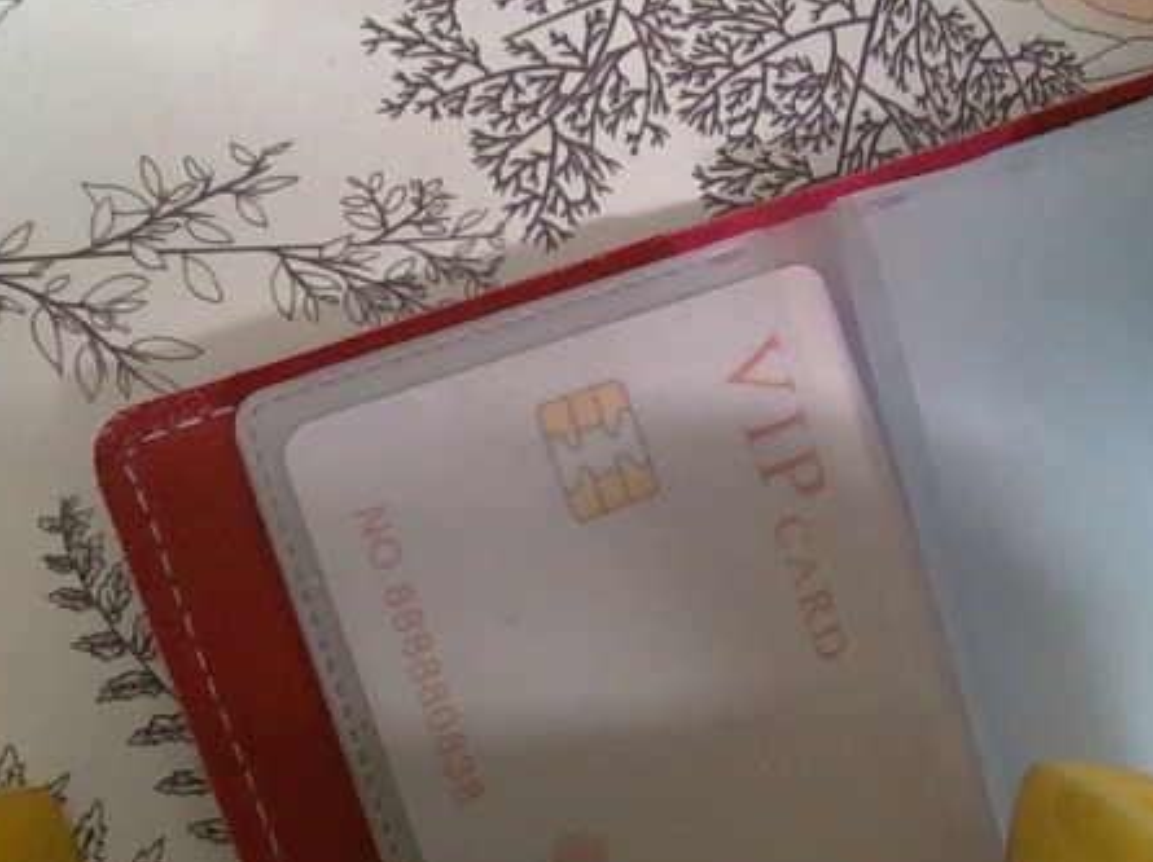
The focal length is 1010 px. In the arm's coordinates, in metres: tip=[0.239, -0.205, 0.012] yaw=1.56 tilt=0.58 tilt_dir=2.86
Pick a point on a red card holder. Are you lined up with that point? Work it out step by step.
Red card holder: pixel (234, 679)
Spot straight below the gripper: (533, 815)
Error right in the image ≈ -0.027 m
Error up in the image ≈ 0.014 m
Image right, in the arm's axes = (cos(yaw), sin(yaw)) = (cos(1.56), sin(1.56)) = (0.011, 1.000)
Image up, in the arm's axes = (-sin(yaw), cos(yaw)) = (-1.000, 0.011)
Move = error right × image right + error up × image up = -0.027 × (0.011, 1.000) + 0.014 × (-1.000, 0.011) = (-0.014, -0.027) m
New position = tip + move = (0.239, -0.205) + (-0.014, -0.027) = (0.225, -0.232) m
Length of the move = √((-0.014)² + (-0.027)²) = 0.030 m
Lined up (within 0.02 m)? 0.030 ≥ 0.02, so no
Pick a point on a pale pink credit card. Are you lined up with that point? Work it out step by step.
Pale pink credit card: pixel (636, 651)
Spot straight below the gripper: (533, 815)
Error right in the image ≈ 0.008 m
Error up in the image ≈ 0.016 m
Image right, in the arm's axes = (cos(yaw), sin(yaw)) = (cos(1.56), sin(1.56)) = (0.011, 1.000)
Image up, in the arm's axes = (-sin(yaw), cos(yaw)) = (-1.000, 0.011)
Move = error right × image right + error up × image up = 0.008 × (0.011, 1.000) + 0.016 × (-1.000, 0.011) = (-0.016, 0.008) m
New position = tip + move = (0.239, -0.205) + (-0.016, 0.008) = (0.223, -0.197) m
Length of the move = √((-0.016)² + 0.008²) = 0.018 m
Lined up (within 0.02 m)? 0.018 < 0.02, so yes
